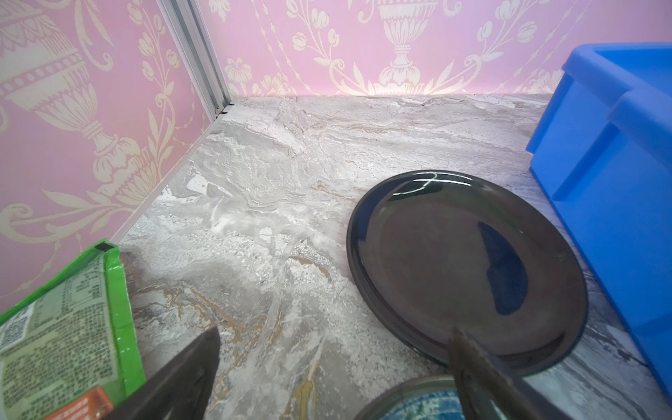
<question>Relative to the gripper's current aim, how far over and up or down is the blue plastic bin at pixel (600, 143) (inches)?</question>
<answer>right by 6.8 in, up by 2.1 in</answer>
<question>Give the lateral move that would center the gripper on the black plate at pixel (458, 256). Give it in inches.</question>
<answer>right by 3.7 in</answer>
<question>How far does the hand have to reach forward to get level with the blue plastic bin at pixel (600, 143) (inches)?</question>
<answer>around 3.5 in</answer>
<question>Looking at this photo, what's the depth of the black plate at pixel (458, 256) (inches)?</question>
<answer>around 6.9 in</answer>
